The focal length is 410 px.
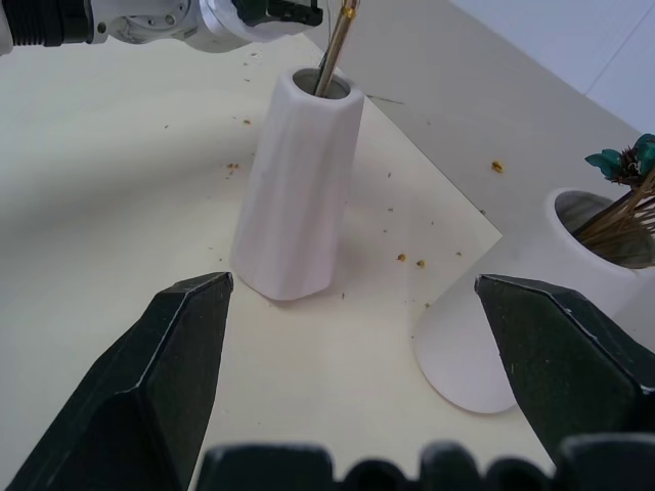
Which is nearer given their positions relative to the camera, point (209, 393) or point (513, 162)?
point (209, 393)

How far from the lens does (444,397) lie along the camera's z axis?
26.4 centimetres

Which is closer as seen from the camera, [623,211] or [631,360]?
[631,360]

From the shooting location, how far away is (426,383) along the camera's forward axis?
0.880 ft

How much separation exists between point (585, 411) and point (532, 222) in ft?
0.482

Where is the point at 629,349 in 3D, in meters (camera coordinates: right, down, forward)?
(0.049, 0.017, 0.064)

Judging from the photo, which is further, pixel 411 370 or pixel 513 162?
pixel 513 162

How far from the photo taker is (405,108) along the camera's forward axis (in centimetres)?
49.6

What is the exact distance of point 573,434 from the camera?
2.74 inches

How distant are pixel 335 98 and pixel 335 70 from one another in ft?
0.047

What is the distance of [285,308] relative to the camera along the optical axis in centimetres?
27.7

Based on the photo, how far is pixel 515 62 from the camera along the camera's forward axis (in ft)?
2.273

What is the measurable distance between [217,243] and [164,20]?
14.8cm

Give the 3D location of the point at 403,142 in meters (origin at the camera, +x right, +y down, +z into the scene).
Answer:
(0.090, -0.113, 0.446)

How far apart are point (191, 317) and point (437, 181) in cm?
37.7

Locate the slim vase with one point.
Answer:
(298, 194)

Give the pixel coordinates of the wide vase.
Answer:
(469, 340)

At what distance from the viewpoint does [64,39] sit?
22.7cm

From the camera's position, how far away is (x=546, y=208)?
0.190 metres
